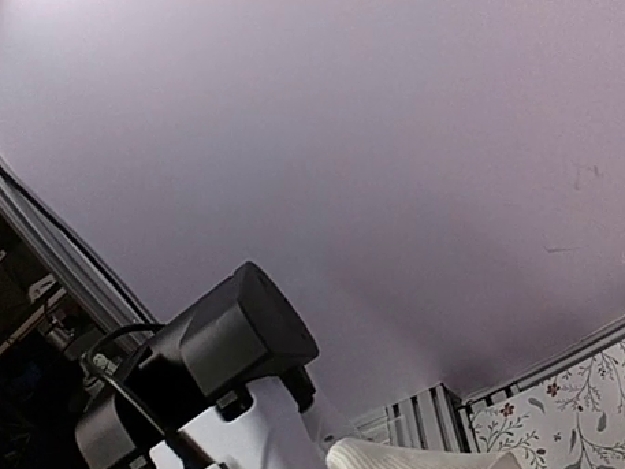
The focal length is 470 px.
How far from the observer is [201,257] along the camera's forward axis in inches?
20.88

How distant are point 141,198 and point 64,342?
370 mm

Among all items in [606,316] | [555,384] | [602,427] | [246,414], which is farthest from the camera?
[606,316]

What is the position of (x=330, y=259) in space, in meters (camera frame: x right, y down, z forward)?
(0.020, 0.028, 0.529)

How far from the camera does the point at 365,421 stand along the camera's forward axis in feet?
2.092

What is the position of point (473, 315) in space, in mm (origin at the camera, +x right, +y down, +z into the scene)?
(205, 102, 562)

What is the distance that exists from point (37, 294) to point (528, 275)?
71.9 cm

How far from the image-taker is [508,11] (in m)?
0.394

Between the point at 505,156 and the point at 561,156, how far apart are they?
69 mm

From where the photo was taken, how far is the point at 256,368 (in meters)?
0.150

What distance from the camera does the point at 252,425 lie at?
0.480 feet

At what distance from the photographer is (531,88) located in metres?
0.430

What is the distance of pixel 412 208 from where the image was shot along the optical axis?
0.499 meters

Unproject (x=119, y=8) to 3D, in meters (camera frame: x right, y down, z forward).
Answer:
(-0.193, -0.224, 0.401)

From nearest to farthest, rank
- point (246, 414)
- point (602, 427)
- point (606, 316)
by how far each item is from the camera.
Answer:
point (246, 414) → point (602, 427) → point (606, 316)

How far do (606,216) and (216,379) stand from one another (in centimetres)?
52.5

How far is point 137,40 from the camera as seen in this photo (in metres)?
0.417

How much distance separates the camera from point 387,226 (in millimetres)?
509

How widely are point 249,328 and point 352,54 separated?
34.5cm

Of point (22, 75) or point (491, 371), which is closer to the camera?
point (22, 75)

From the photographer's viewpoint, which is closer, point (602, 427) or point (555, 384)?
point (602, 427)

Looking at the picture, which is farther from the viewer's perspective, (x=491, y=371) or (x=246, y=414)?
(x=491, y=371)

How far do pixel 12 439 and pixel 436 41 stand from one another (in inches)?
133.61
